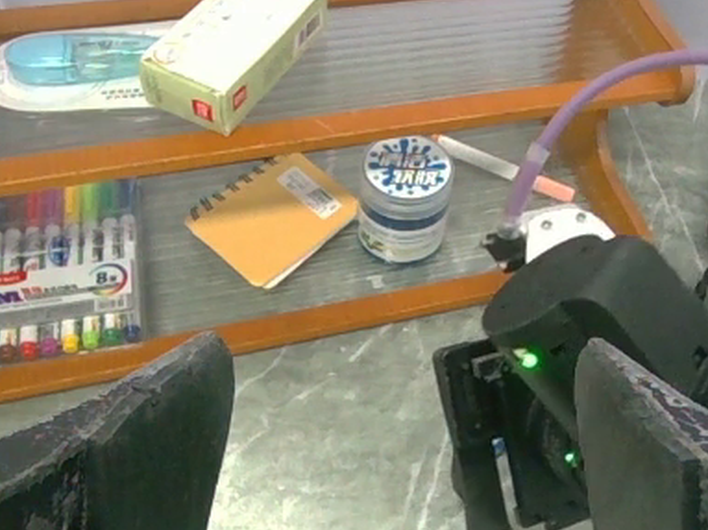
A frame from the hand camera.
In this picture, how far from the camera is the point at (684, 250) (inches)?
Its depth is about 24 in.

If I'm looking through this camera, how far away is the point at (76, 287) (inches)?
Maybe 21 in.

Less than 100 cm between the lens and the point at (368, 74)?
yes

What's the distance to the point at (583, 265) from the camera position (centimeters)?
28 cm.

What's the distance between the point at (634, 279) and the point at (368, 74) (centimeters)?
approx 28 cm

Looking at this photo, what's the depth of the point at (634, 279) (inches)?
Roughly 10 in from the viewpoint.

